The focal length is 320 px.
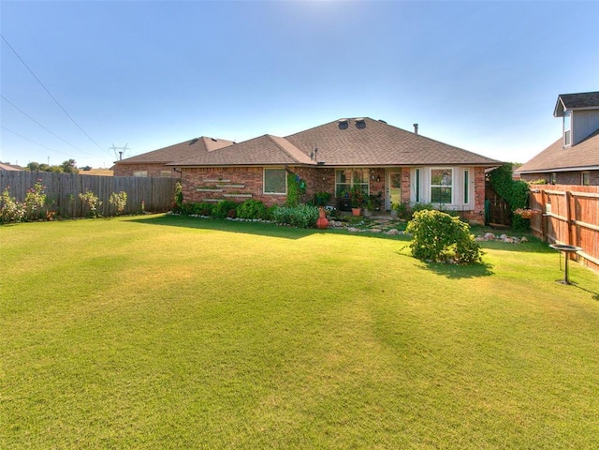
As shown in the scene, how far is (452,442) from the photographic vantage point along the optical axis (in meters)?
2.28

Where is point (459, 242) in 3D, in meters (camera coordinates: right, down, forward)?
(3.67, 0.40, 7.44)

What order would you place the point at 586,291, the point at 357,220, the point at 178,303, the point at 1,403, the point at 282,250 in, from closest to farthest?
the point at 1,403, the point at 178,303, the point at 586,291, the point at 282,250, the point at 357,220

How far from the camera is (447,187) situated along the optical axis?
14078mm

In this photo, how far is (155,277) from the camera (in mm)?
5637

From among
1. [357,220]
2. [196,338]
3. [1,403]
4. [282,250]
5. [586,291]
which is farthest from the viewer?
[357,220]

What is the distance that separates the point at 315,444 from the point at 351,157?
1476 centimetres

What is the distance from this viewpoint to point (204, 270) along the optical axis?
6.13m

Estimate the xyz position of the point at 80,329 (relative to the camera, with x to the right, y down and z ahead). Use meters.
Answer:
(-2.52, 1.21, 3.73)

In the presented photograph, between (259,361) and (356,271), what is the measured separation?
3506mm

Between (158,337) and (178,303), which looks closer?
(158,337)

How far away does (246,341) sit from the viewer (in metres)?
3.57

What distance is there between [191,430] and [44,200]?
1529 cm

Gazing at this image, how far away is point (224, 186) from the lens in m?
16.3

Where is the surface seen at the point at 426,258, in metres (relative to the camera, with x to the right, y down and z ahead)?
(3.01, 0.79, 7.67)

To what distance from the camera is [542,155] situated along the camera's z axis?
20.0m

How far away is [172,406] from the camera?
257cm

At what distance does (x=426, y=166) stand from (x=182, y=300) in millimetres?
12493

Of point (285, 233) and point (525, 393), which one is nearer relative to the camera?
point (525, 393)

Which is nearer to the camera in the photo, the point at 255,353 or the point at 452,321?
the point at 255,353

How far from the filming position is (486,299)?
505cm

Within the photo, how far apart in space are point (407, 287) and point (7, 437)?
5.09 meters

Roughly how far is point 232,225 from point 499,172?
11492mm
